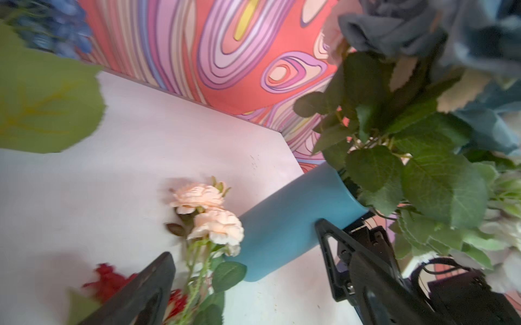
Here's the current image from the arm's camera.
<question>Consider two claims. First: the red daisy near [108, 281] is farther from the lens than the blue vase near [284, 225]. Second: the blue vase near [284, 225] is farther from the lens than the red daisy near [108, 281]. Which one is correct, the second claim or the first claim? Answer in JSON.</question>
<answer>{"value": "the second claim"}</answer>
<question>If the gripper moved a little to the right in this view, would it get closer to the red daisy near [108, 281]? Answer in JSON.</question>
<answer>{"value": "no"}</answer>
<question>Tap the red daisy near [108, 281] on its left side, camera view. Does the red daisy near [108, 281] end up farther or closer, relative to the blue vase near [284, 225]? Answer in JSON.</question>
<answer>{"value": "closer"}</answer>
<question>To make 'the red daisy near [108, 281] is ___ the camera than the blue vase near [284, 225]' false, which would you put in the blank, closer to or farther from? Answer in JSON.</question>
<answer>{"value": "farther from"}</answer>
